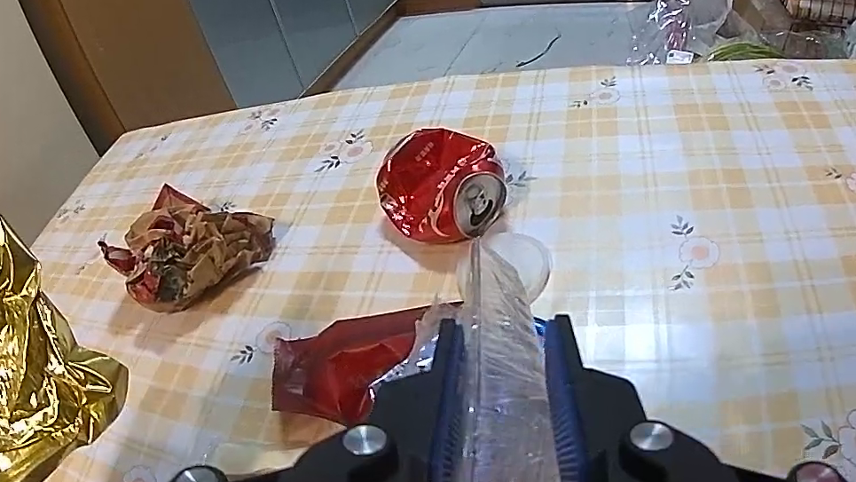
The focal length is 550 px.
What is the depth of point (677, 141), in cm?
47.1
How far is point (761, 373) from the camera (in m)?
0.293
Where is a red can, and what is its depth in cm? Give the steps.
Pixel: (441, 183)
Opposite edges: (377, 185), (506, 185)
Apparent size = 506 − 377 = 129 px
True size ≈ 10.6 cm
Distance = focal length × true size ÷ apparent size = 550 × 10.6 ÷ 129 = 45.2 cm
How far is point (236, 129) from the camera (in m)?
0.661
